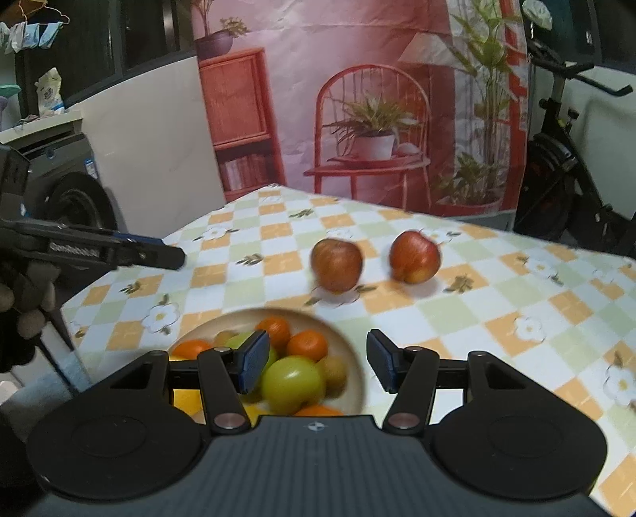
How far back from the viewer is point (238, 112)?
32.14 inches

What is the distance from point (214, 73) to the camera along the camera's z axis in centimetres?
73.7

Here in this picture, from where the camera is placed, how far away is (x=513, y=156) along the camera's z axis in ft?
3.27

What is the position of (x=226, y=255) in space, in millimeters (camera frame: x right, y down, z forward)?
(-144, -10, 468)

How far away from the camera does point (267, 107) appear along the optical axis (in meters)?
0.82

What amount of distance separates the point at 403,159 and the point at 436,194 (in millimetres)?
207

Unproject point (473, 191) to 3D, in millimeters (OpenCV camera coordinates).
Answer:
(645, -288, 1072)

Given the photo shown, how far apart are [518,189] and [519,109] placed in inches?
14.56

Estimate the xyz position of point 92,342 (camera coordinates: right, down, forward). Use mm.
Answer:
(-306, 110, 311)

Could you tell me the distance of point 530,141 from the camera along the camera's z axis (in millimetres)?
1007

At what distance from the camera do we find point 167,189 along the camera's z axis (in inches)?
47.22

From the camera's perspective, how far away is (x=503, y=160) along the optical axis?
1008mm

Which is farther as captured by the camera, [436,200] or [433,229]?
[436,200]

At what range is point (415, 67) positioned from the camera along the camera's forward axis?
0.80m

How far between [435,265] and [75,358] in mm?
485

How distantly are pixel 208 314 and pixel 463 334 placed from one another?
0.29 m

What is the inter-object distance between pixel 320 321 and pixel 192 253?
312mm

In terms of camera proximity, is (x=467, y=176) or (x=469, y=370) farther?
(x=467, y=176)

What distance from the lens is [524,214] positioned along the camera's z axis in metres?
1.16

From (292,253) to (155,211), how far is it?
1.09 metres

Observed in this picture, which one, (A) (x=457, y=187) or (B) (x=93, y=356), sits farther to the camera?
(A) (x=457, y=187)

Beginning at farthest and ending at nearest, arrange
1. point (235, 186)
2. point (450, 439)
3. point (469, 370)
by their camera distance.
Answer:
point (235, 186), point (469, 370), point (450, 439)

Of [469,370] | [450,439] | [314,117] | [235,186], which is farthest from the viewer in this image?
[235,186]
